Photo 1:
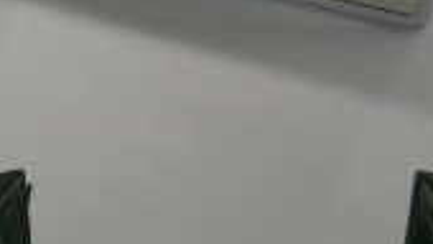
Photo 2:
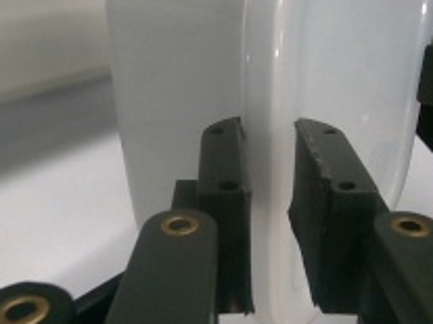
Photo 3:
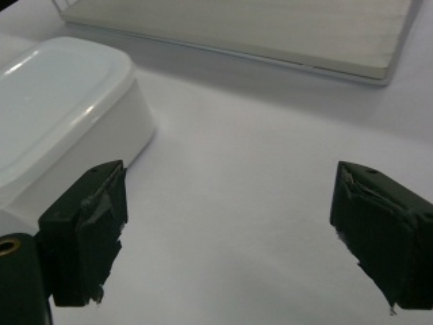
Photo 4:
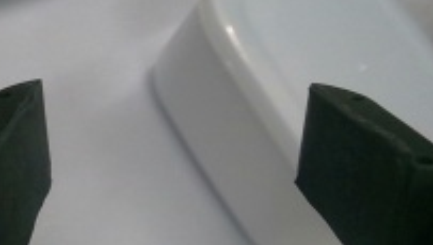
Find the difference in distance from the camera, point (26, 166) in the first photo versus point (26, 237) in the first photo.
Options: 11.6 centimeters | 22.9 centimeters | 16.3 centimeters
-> 11.6 centimeters
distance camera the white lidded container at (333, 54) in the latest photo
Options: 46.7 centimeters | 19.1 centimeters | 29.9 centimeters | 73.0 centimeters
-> 19.1 centimeters
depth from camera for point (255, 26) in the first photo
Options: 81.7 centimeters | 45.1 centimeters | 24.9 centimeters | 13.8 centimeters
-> 24.9 centimeters
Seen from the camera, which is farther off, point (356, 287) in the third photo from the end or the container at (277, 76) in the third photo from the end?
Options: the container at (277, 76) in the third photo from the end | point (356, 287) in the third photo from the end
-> the container at (277, 76) in the third photo from the end
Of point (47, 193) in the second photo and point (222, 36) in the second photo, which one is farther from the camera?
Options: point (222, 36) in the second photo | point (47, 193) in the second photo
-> point (47, 193) in the second photo
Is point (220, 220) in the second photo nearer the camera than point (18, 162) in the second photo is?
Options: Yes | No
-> Yes
